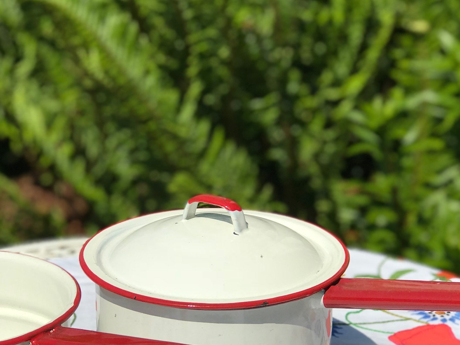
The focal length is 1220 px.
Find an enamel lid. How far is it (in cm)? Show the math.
Pixel: (213, 258)
Endpoints: (79, 255), (348, 258)
Apparent size = sqrt((348 - 79)**2 + (258 - 255)**2) = 269 px
Physical size ~ 18.5 cm
Distance from the camera = focal length * physical size / apparent size = 1220 * 18.5 / 269 = 83.9 cm
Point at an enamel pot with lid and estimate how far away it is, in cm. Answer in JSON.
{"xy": [241, 314], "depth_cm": 80.2}
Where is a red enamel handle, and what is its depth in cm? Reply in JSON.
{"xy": [431, 295], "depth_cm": 82.8}
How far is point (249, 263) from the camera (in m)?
0.828
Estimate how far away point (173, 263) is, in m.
0.834
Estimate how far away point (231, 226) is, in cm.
86.1
